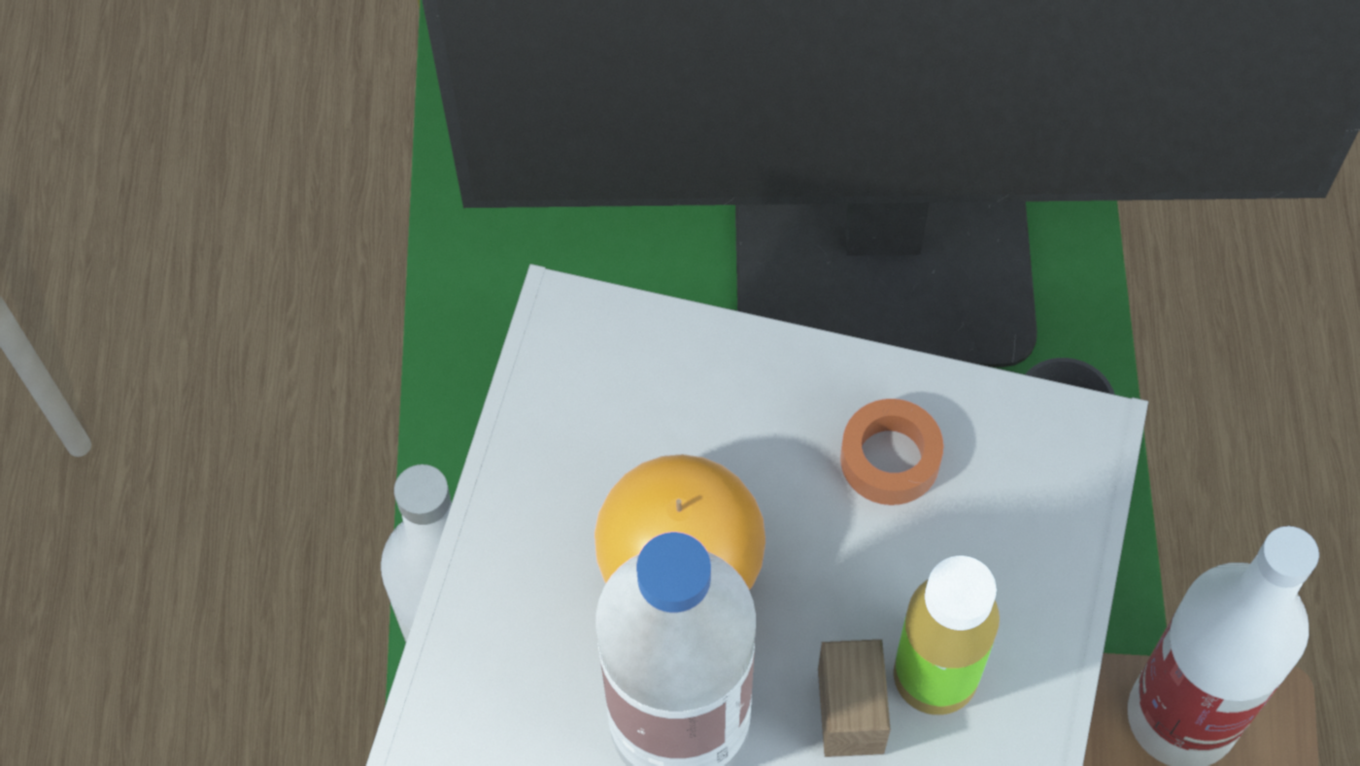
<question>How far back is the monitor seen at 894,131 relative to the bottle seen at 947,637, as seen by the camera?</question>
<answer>0.48 m</answer>
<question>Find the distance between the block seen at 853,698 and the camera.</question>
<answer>1.01 m</answer>
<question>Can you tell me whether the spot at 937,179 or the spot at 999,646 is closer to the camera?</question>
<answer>the spot at 999,646</answer>
